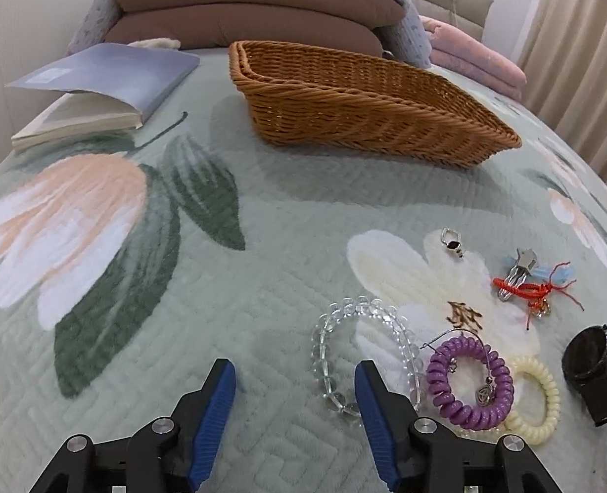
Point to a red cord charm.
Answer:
(532, 291)

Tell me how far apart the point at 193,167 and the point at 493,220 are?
255 millimetres

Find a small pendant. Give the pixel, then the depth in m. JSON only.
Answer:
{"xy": [451, 242], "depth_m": 0.199}

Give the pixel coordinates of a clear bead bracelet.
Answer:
(366, 345)

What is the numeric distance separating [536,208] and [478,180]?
0.10 m

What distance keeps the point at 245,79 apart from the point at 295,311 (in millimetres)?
156

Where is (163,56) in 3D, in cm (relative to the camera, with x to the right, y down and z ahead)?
(-20.1, -28.9, 35.4)

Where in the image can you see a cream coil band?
(534, 399)

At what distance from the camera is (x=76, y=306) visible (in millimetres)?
120

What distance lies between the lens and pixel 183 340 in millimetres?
122

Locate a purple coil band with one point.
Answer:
[470, 384]

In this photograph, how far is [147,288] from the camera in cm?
13.6

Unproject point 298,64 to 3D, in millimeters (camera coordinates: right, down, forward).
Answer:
(-5, -217, 317)

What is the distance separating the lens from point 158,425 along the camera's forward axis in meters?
0.07

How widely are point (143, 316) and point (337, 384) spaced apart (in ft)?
0.31

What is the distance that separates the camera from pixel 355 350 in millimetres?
133

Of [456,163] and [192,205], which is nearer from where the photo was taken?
[192,205]

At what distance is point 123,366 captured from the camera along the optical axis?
10.8 cm

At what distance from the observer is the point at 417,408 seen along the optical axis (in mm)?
117

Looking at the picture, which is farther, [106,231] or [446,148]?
[446,148]

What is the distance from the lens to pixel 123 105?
0.791 ft

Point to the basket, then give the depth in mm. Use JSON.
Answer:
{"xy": [368, 103], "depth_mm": 194}

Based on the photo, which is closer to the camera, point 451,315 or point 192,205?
point 451,315
